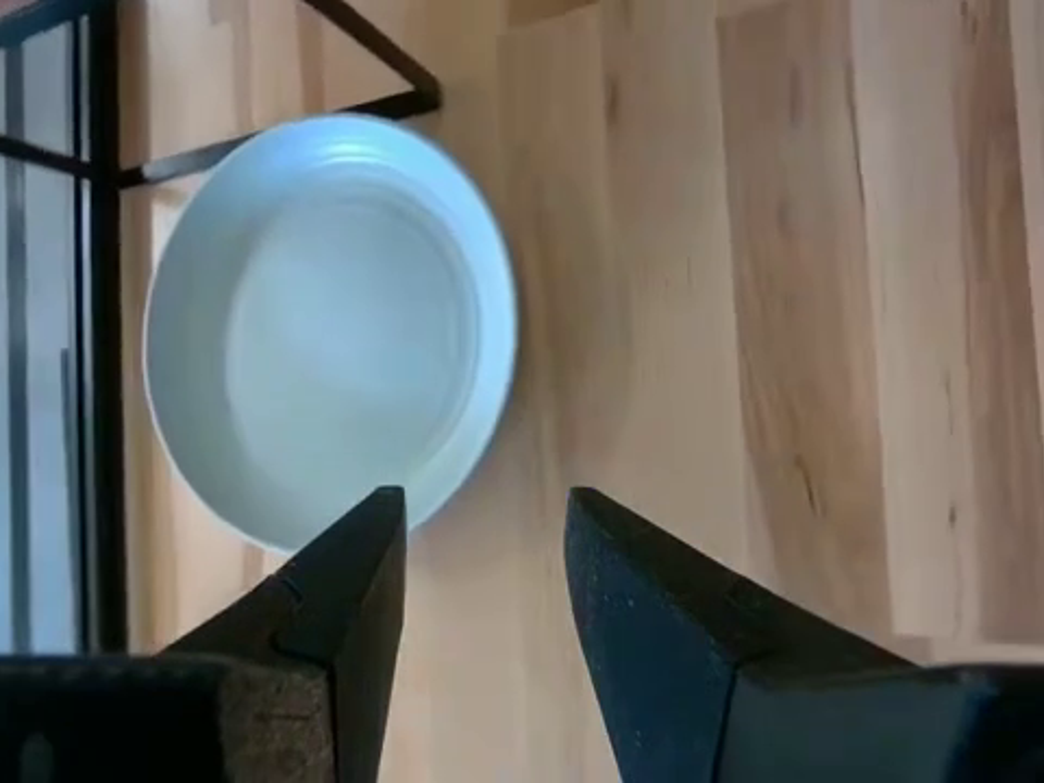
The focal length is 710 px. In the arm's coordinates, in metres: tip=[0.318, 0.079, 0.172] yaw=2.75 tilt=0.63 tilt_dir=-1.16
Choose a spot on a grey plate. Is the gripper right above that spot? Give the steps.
Grey plate: pixel (329, 327)
Where the gripper would land: (679, 477)
Gap right in the picture: about -0.155 m
Gap up in the picture: about 0.070 m
Picture right, in the arm's axes = (cos(yaw), sin(yaw)) = (cos(2.75), sin(2.75)) = (-0.924, 0.382)
Picture up, in the arm's axes = (-sin(yaw), cos(yaw)) = (-0.382, -0.924)
Move = gap right * picture right + gap up * picture up = -0.155 * (-0.924, 0.382) + 0.070 * (-0.382, -0.924) = (0.116, -0.124) m
New position = tip + move = (0.318, 0.079) + (0.116, -0.124) = (0.434, -0.045) m
Distance to move = sqrt(0.116^2 + (-0.124)^2) = 0.170 m
Lined up (within 0.02 m)? 0.170 >= 0.02, so no
